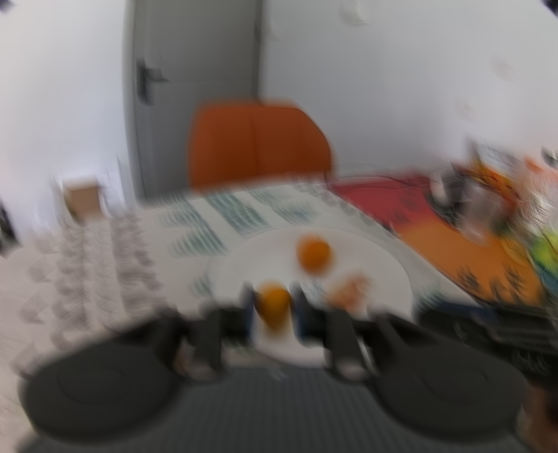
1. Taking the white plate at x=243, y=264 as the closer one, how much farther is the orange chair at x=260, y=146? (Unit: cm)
51 centimetres
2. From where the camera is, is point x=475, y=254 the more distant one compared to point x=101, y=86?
no
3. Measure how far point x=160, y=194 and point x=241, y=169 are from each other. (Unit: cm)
107 centimetres
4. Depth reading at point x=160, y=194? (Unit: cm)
158 centimetres
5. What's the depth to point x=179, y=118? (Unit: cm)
142 centimetres
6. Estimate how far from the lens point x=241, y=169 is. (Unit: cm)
75 centimetres
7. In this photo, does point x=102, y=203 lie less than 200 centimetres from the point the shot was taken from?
yes
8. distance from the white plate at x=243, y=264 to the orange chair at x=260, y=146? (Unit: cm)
60 centimetres
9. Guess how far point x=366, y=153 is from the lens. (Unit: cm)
100 centimetres
